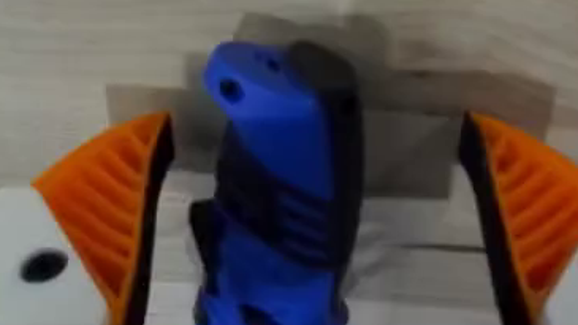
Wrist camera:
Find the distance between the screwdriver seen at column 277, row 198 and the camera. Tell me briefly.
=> It's roughly 0.190 m from the lens.
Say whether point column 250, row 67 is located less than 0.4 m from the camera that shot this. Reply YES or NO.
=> YES
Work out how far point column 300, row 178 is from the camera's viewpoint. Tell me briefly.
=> Somewhere near 0.187 m.
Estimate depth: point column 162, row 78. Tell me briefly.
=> Roughly 0.197 m from the viewpoint.
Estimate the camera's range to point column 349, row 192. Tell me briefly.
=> Point column 349, row 192 sits about 0.190 m away.
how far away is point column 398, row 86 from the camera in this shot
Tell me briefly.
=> Around 0.191 m.
